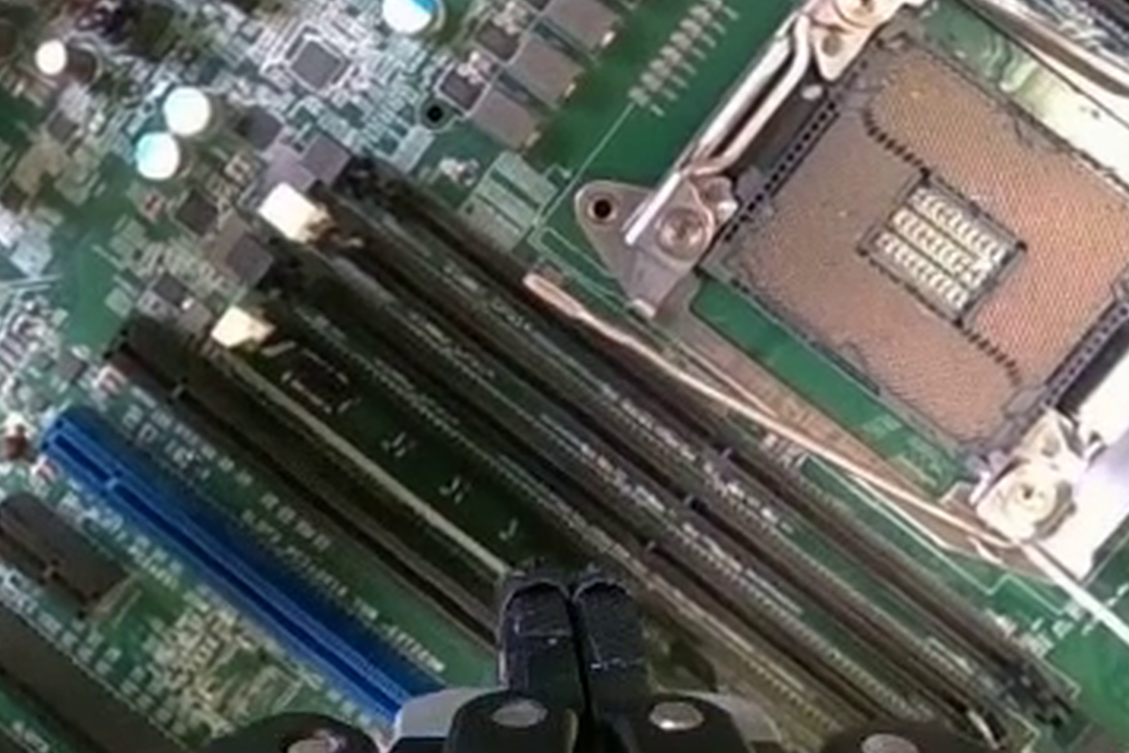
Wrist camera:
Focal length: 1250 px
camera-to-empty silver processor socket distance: 20.1 centimetres
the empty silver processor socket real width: 5.8 centimetres
